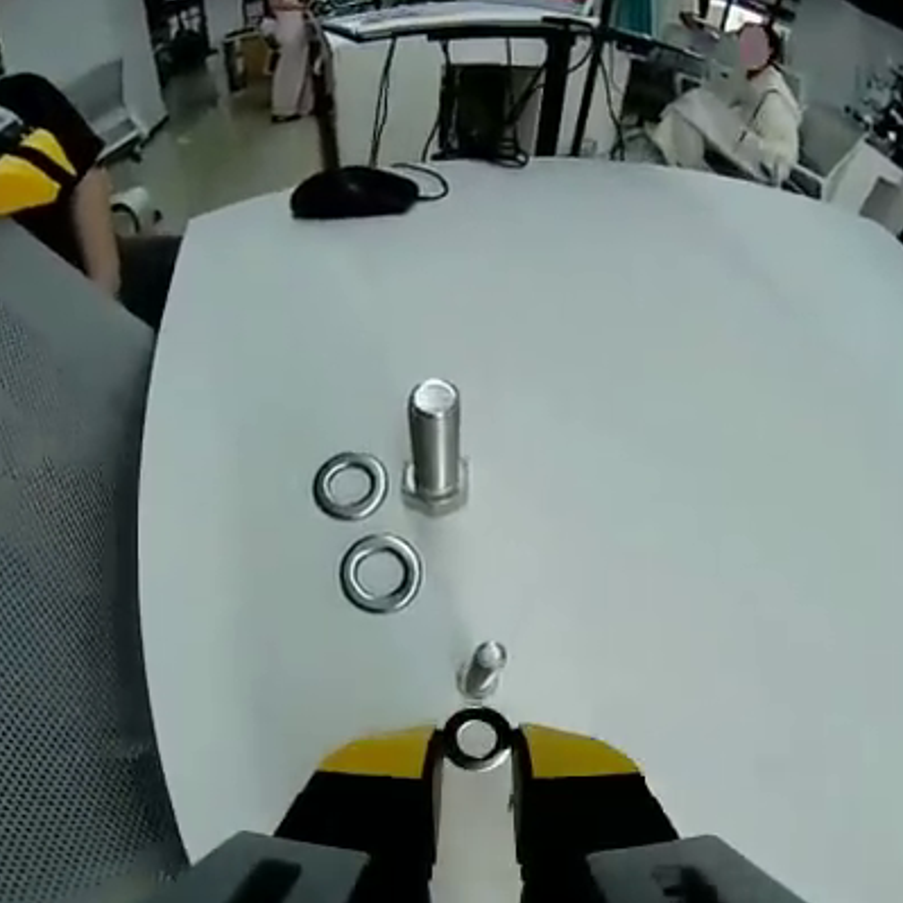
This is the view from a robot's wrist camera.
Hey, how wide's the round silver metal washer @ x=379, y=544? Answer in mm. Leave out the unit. 36
